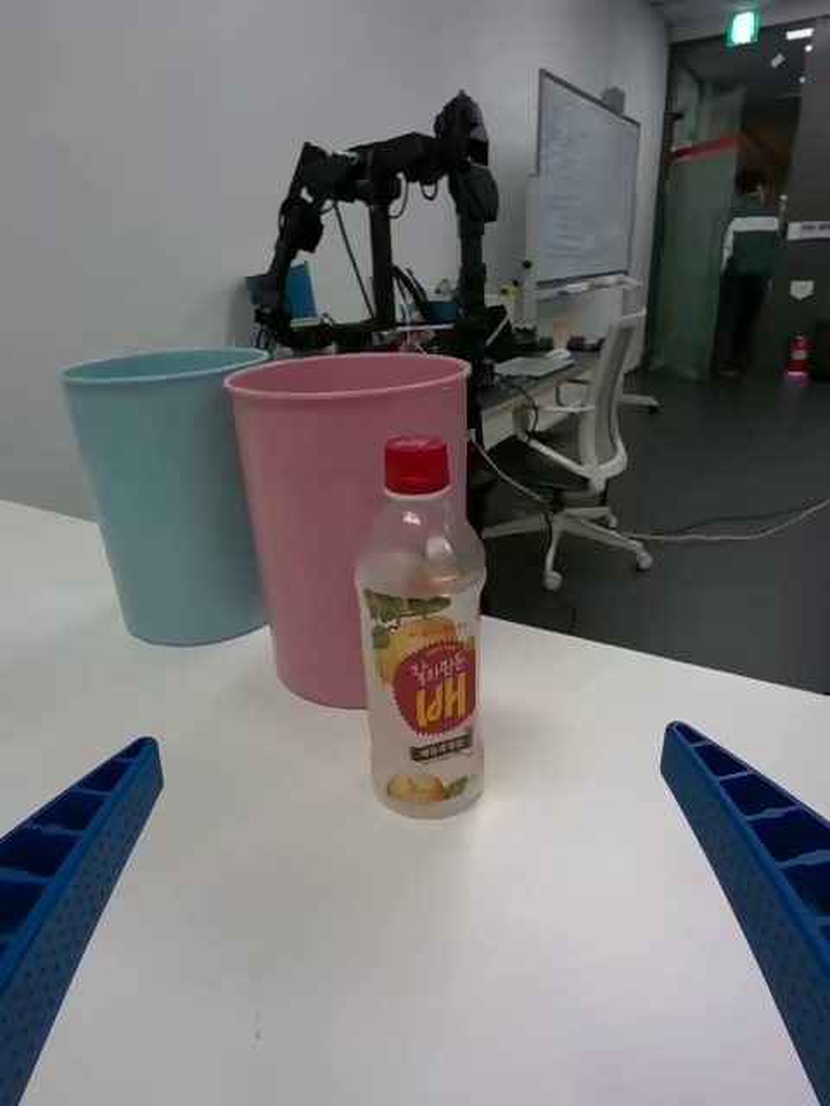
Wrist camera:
Query: What depth would a depth sensor at the camera report for the red cap at (x=407, y=467)? Measure in centimeters. Answer in a sentence.
Result: The distance between the lens and the red cap at (x=407, y=467) is 31.7 cm.
Query: Determine whether the bottle at (x=419, y=581) is narrower than 8 cm.
Result: Yep
Query: will need to grip the red cap at (x=407, y=467), how wide is it
Measure in centimeters. Answer in a sentence.
Result: The width across the red cap at (x=407, y=467) works out to 2.8 cm.
Query: Identify the one closer to the camera: the light blue bin at (x=159, y=455) or the bottle at (x=419, y=581). Answer in a sentence.
Result: Between the light blue bin at (x=159, y=455) and the bottle at (x=419, y=581), the one more in the foreground is the bottle.
